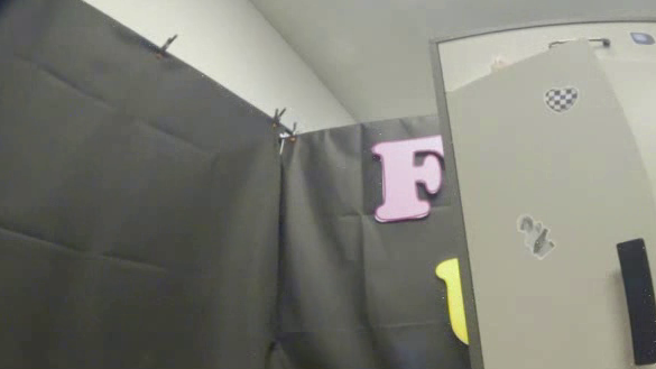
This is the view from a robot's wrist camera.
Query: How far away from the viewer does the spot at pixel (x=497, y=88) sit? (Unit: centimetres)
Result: approx. 53 cm
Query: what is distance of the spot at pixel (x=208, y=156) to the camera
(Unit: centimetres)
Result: approx. 111 cm
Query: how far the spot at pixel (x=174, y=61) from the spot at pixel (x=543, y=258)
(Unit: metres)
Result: approx. 1.22 m
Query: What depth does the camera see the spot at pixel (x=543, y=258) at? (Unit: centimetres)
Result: approx. 39 cm
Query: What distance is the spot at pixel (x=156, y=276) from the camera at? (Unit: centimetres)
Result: approx. 80 cm
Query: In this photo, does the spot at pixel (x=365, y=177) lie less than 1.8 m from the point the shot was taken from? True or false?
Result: true
